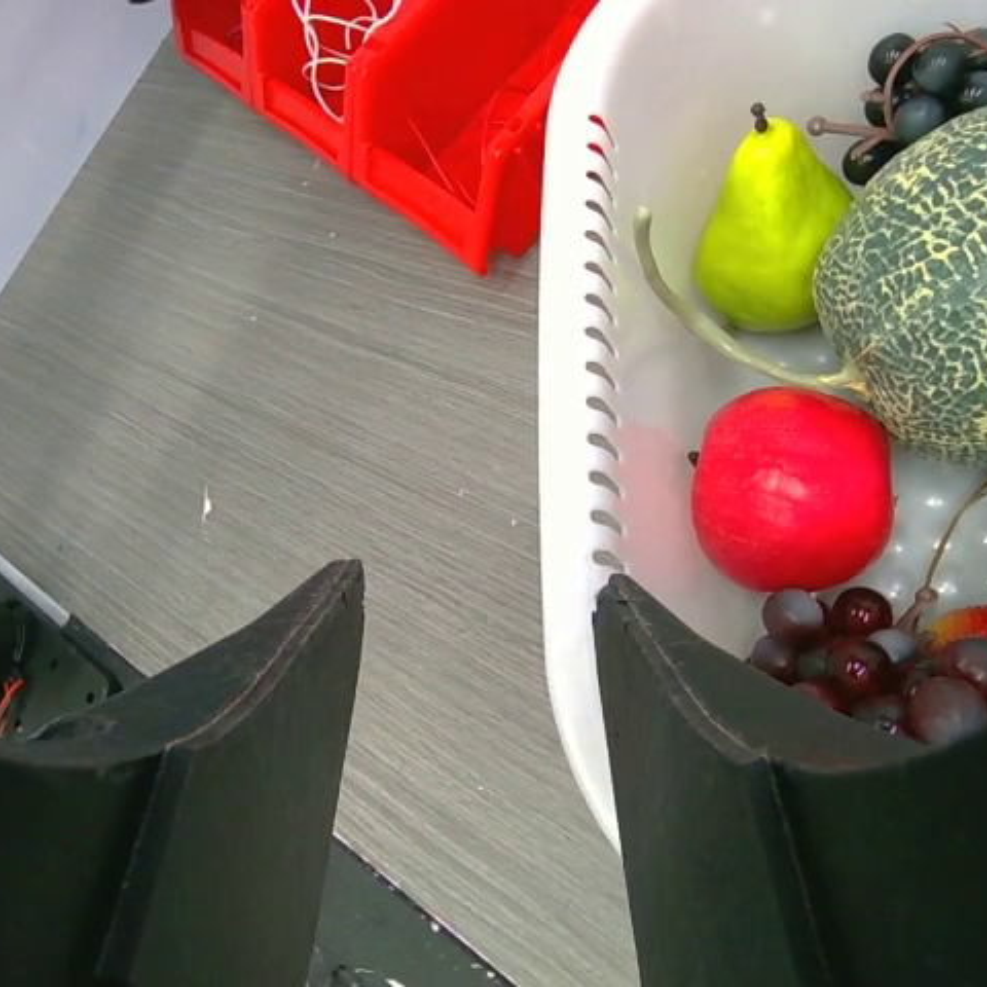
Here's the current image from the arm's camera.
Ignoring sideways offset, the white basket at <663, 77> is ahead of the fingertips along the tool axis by twenty-two centimetres.
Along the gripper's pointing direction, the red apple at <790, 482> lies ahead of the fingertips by nine centimetres.
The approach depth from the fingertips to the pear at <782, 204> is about twenty centimetres.
